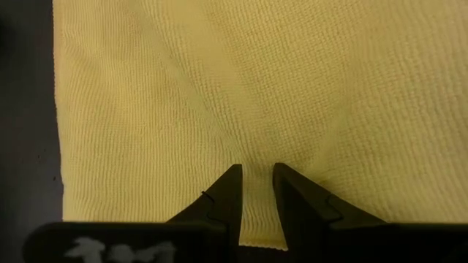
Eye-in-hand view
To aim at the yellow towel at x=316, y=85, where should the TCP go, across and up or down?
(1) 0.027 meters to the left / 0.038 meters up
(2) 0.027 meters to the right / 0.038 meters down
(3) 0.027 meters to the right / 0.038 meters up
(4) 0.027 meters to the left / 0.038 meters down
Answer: (3) 0.027 meters to the right / 0.038 meters up
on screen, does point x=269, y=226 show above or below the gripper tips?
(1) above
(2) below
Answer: (2) below
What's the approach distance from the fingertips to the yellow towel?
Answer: 0.014 meters
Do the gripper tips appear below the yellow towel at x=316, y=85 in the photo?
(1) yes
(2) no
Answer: (1) yes
